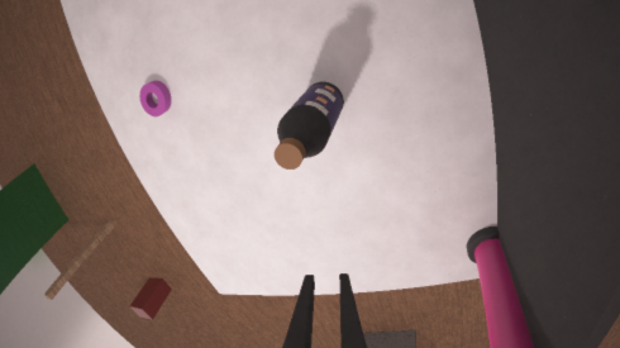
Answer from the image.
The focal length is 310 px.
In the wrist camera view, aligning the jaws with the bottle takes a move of 0.024 m left and 0.018 m up.
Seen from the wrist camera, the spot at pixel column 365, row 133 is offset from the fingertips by 0.053 m right.
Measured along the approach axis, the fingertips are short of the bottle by 0.216 m.
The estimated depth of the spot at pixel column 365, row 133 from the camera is 0.467 m.
